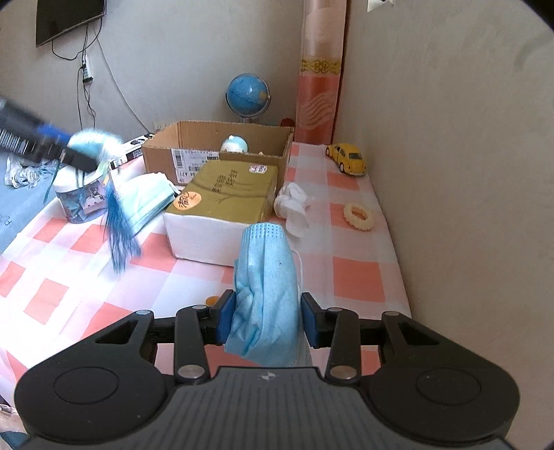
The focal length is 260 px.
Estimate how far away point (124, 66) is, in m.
1.079
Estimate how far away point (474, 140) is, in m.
0.155
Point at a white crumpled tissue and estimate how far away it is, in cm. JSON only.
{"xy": [293, 208], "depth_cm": 29.2}
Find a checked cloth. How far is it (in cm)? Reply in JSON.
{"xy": [357, 280], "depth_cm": 25.8}
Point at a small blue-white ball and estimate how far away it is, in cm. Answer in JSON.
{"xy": [234, 144], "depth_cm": 41.3}
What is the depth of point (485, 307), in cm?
13.1
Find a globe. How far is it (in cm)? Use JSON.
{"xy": [248, 93], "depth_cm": 102.6}
